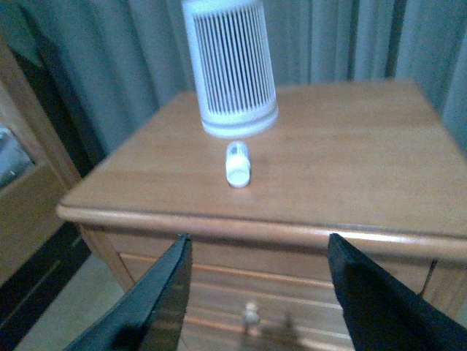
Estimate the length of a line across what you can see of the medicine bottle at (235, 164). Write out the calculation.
True span ≈ 2.8 cm
Edge pixels: (225, 164), (250, 164)
Span in pixels = 250 - 225 = 25 px
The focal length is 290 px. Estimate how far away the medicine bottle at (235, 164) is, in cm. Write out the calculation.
Distance from the camera = focal length · true span / span in pixels = 290 · 2.8 / 25 = 32.5 cm
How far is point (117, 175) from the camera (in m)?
0.41
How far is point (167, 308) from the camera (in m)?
0.07
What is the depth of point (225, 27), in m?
0.38
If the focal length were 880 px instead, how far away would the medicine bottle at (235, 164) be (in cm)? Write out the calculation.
Distance from the camera = focal length · true span / span in pixels = 880 · 2.8 / 25 = 98.6 cm
